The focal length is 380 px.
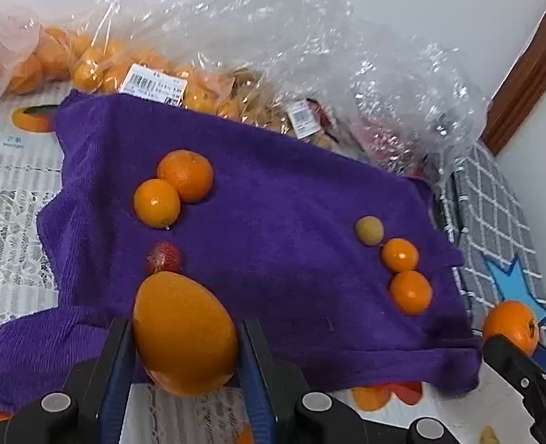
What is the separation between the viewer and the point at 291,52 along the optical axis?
1.291 ft

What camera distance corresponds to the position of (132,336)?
0.351 ft

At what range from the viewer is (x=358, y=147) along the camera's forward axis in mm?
425

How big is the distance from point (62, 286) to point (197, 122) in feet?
0.626

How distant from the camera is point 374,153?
17.50 inches

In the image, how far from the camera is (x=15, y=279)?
0.611ft

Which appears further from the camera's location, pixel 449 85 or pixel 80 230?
pixel 449 85

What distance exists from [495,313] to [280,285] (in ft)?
0.503

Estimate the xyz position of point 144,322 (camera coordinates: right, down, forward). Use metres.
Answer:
(-0.037, 0.030, 0.107)

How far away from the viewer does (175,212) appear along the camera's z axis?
0.249 metres

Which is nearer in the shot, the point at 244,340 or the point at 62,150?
the point at 244,340

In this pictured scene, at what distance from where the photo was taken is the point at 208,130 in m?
0.318

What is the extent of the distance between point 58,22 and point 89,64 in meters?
0.073

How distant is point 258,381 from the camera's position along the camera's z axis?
89 mm

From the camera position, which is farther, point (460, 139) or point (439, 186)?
point (439, 186)

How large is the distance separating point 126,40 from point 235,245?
0.224 metres

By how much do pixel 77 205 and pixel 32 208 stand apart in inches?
2.11

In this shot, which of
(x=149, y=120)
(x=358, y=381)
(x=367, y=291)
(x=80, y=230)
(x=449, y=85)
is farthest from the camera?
(x=449, y=85)

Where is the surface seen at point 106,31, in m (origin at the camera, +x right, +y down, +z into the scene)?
(-0.150, -0.185, 0.310)

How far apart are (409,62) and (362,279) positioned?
0.241 metres

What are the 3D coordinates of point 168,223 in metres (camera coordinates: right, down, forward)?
(-0.070, 0.001, 0.250)

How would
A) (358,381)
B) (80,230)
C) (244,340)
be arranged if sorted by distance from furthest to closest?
1. (358,381)
2. (80,230)
3. (244,340)

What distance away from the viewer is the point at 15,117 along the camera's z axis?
0.256m
